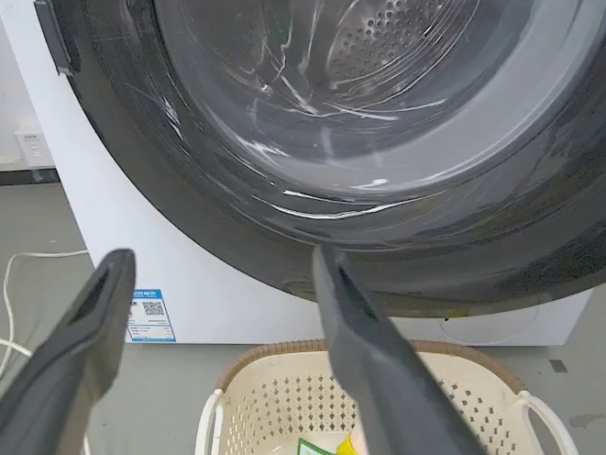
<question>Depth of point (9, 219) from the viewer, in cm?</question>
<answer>97 centimeters</answer>
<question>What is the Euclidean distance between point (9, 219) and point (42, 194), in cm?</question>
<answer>12 centimeters</answer>
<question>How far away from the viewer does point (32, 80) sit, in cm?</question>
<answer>39 centimeters</answer>
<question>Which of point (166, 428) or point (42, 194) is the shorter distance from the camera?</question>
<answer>point (166, 428)</answer>
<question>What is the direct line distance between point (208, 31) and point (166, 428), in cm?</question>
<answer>48 centimeters</answer>
